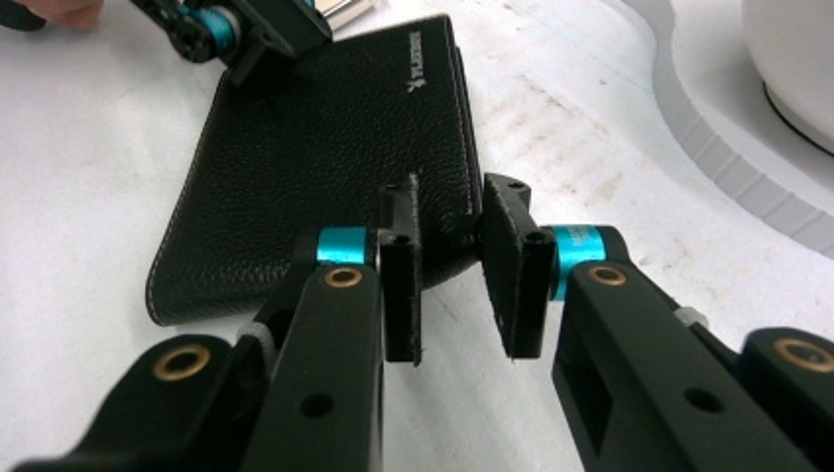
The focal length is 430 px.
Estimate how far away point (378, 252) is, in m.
0.079
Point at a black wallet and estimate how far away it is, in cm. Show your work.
Location: (360, 122)
Opposite edges: (183, 188), (473, 145)
Size in pixels = sqrt((473 - 183)**2 + (188 - 145)**2) = 293 px
Actual size ~ 9.0 cm
Depth = focal length * actual size / size in pixels = 430 * 9.0 / 293 = 13.2 cm
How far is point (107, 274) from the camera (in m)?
0.138
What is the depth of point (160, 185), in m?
0.157
